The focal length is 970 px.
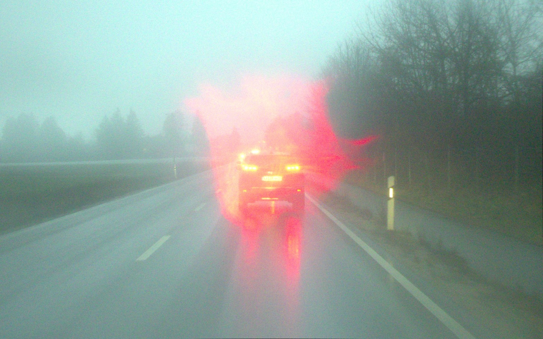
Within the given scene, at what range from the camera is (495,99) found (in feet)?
127

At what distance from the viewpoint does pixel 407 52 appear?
53.1 meters

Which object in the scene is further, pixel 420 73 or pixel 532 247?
pixel 420 73

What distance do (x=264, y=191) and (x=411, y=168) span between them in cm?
617

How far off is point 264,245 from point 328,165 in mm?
2580

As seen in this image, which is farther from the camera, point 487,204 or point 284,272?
point 487,204

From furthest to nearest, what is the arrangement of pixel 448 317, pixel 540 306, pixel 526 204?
pixel 526 204
pixel 540 306
pixel 448 317

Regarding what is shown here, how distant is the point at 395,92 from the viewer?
52455 millimetres

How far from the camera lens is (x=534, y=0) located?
3345 cm

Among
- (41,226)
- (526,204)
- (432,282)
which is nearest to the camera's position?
(432,282)

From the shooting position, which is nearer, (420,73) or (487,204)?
(487,204)

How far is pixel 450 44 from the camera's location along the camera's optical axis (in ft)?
171

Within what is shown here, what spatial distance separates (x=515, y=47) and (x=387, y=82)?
1606 centimetres

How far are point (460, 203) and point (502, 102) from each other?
9.96 m

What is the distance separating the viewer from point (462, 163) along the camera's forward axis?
42.6 metres

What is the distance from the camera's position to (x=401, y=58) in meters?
53.9

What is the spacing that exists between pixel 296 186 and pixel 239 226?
5.71 ft

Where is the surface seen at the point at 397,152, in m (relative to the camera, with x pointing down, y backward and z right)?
(-0.28, -19.26, 2.53)

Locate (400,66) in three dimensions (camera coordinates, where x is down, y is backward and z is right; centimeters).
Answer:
(-519, -5102, 691)

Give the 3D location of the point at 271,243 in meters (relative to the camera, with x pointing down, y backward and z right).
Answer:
(1.95, -24.50, 0.04)

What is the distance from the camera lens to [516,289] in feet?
38.1

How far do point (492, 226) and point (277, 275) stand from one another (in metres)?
5.52

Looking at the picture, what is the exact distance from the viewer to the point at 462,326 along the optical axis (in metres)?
8.64
